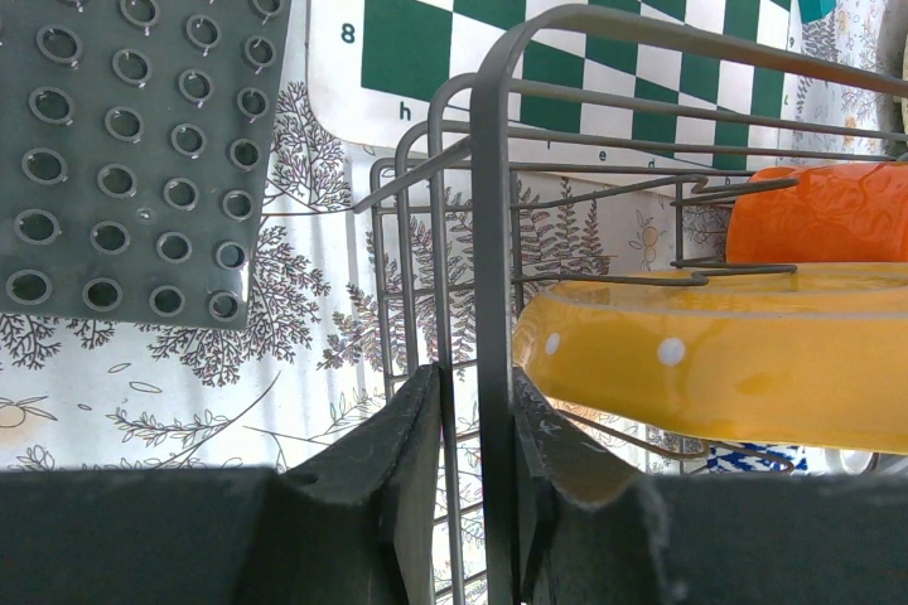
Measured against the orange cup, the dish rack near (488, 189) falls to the left in the image.
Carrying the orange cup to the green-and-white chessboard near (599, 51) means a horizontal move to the left in the frame.
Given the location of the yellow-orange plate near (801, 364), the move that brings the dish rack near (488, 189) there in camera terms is 6.5cm right, 3.4cm down and 1.2cm forward.
